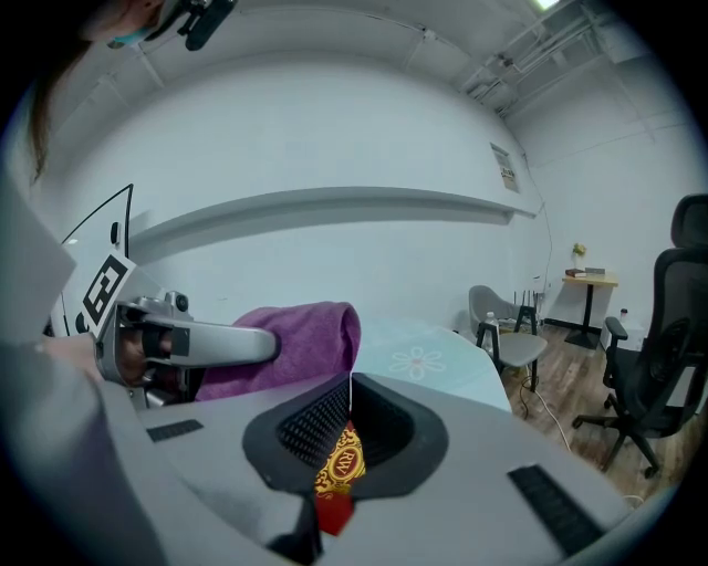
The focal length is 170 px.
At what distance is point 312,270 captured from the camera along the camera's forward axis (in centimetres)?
92.3

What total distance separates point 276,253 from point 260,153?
555 millimetres

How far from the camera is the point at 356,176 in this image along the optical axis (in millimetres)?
804

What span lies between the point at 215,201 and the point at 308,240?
53.0 cm

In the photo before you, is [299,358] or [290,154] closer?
[299,358]

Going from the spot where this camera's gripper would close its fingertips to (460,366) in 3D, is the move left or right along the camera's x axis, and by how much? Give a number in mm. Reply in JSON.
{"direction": "right", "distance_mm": 275}

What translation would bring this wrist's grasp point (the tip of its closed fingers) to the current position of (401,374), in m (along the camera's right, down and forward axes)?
(0.126, 0.165, 0.274)

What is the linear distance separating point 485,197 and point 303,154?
1392 mm

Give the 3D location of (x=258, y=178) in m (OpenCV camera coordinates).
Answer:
(-0.471, -0.540, 0.676)

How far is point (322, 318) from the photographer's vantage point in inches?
5.32

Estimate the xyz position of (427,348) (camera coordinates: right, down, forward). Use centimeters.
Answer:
(22.9, 19.0, 47.2)

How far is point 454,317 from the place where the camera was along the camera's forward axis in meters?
1.233

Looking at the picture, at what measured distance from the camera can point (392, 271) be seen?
104.9 cm

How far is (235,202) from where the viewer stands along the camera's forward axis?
67.5 cm

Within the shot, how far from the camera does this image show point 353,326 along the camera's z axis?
0.148m

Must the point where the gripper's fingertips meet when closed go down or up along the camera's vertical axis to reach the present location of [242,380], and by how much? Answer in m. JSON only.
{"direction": "down", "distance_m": 0.019}

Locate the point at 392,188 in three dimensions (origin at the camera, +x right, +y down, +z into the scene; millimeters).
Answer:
(224, -569, 866)

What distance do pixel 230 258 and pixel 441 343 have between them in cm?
107.1

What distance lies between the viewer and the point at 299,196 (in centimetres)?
79.1

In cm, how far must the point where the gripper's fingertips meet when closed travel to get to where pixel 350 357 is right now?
4.0

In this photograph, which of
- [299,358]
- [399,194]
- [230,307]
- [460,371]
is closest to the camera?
[299,358]

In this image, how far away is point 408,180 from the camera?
2.901ft

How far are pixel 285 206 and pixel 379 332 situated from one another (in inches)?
32.63

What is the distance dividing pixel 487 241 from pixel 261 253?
1827mm

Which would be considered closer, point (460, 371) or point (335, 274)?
point (460, 371)

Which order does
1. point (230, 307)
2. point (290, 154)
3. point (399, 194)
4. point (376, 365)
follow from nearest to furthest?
point (376, 365)
point (290, 154)
point (230, 307)
point (399, 194)
